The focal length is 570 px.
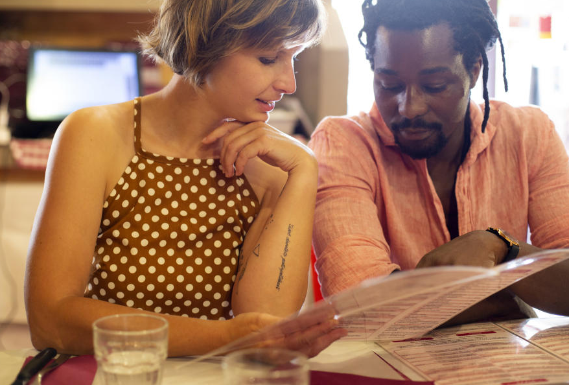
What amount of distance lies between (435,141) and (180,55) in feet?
1.79

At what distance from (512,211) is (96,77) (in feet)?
7.14

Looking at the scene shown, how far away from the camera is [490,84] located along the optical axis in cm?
338

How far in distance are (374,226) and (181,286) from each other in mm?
392

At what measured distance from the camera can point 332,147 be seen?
124 centimetres

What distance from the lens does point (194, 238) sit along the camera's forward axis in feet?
3.43

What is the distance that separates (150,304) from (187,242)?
127mm

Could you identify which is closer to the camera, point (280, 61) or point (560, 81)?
point (280, 61)

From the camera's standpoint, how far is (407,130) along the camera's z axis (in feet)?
3.83

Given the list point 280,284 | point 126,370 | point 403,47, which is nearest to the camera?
point 126,370

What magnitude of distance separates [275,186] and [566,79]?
271 cm

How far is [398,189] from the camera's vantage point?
1.26m

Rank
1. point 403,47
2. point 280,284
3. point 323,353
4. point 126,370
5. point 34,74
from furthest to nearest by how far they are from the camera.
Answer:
point 34,74 → point 403,47 → point 280,284 → point 323,353 → point 126,370

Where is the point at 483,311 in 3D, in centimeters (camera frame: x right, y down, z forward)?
(33, 20, 96)

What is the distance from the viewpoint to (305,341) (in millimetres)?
730

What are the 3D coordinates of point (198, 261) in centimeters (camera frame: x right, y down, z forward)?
(-16, 13, 105)

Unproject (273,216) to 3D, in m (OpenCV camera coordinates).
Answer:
(-0.02, 0.04, 1.01)

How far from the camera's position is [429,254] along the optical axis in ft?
3.04

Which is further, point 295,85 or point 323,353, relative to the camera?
point 295,85

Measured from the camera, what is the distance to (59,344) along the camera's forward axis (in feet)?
2.66

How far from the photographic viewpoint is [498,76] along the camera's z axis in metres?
3.35

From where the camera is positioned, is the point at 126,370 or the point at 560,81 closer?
the point at 126,370
